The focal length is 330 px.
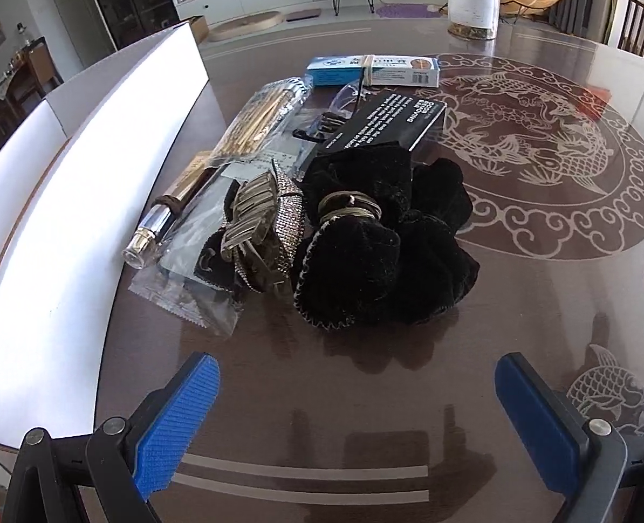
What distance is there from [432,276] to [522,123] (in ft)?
0.79

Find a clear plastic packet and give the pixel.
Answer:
[190,286]

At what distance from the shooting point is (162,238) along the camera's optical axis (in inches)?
9.45

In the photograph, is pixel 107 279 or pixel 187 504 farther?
pixel 107 279

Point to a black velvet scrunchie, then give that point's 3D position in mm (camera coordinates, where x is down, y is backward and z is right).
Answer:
[390,253], at (-3, -133, 27)

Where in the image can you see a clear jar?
(473, 2)

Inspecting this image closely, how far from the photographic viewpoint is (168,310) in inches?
8.31

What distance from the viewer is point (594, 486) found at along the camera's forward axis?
0.125 ft

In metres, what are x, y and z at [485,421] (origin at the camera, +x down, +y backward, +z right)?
(0.084, -0.143, 0.083)

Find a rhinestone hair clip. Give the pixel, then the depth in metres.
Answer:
(268, 232), 0.153 metres

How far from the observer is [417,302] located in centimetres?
14.2

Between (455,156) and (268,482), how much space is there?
26.7 centimetres

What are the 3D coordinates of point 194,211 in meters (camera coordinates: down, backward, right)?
(-0.039, -0.247, -0.101)

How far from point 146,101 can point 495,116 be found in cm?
35.2

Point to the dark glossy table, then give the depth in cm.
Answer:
(525, 307), 17.2 cm

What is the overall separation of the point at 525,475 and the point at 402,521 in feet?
0.22

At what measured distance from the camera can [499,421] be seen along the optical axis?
14.1cm

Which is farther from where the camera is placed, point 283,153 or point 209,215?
point 283,153

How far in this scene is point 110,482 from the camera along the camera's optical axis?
4.8 centimetres

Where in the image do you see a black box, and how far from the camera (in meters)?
[390, 124], 0.228 meters

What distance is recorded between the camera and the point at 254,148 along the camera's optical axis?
26.6 centimetres

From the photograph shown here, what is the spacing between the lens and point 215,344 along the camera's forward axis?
7.69 inches

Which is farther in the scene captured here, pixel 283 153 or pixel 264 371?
pixel 283 153
